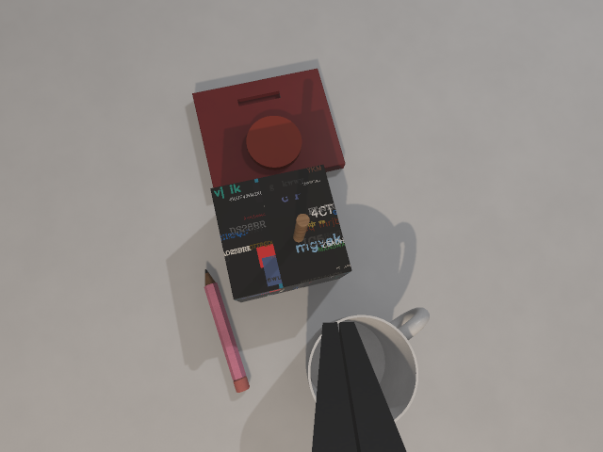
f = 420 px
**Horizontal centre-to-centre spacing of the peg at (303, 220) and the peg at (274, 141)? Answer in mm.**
roughly 91 mm

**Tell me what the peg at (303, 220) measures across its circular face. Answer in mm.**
roughly 8 mm

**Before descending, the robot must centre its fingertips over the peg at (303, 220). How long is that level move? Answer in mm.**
roughly 60 mm

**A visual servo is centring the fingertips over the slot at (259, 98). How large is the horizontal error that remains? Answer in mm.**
roughly 195 mm

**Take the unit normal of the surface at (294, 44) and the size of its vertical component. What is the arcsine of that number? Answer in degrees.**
roughly 90°

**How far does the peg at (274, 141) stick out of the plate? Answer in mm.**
roughly 7 mm

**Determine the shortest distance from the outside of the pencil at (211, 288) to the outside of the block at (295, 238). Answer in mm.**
roughly 13 mm

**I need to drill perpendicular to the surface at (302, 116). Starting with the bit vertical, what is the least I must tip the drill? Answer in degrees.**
roughly 0°

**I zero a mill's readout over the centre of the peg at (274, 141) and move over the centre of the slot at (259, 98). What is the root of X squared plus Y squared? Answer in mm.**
roughly 44 mm

